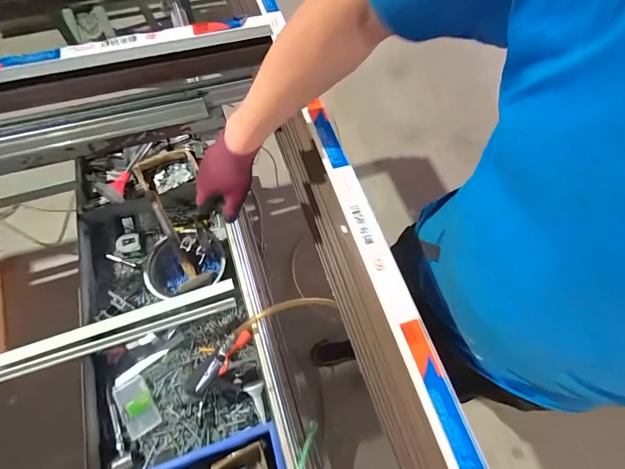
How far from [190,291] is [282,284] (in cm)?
70.5

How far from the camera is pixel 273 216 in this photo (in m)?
1.637

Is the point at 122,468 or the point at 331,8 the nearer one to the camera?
the point at 331,8

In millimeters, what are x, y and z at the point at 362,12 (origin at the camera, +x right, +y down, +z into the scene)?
(56, -249, 395)

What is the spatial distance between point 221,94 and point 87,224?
563mm

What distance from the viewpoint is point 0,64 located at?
59.1 cm

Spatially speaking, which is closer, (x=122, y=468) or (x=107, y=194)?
(x=122, y=468)

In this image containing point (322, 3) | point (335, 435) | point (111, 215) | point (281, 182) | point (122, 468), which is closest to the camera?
point (322, 3)

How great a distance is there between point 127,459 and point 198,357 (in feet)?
0.819

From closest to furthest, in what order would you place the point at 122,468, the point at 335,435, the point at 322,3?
the point at 322,3 < the point at 122,468 < the point at 335,435

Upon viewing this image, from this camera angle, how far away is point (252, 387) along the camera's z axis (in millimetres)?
815

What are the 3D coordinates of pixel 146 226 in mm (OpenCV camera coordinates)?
(-503, -24, 1070)

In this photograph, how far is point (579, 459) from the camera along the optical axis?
1222 millimetres

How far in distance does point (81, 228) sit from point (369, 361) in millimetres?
942

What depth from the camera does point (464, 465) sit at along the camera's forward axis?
34.0cm

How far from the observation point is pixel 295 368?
4.508ft

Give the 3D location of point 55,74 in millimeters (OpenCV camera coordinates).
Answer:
(-450, -280, 616)

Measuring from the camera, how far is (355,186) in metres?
0.483

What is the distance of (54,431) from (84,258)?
802 mm

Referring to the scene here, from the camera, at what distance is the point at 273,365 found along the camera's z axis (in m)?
0.728

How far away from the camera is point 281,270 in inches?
62.82

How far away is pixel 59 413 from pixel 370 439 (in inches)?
46.80

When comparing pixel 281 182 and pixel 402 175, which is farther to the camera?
pixel 281 182
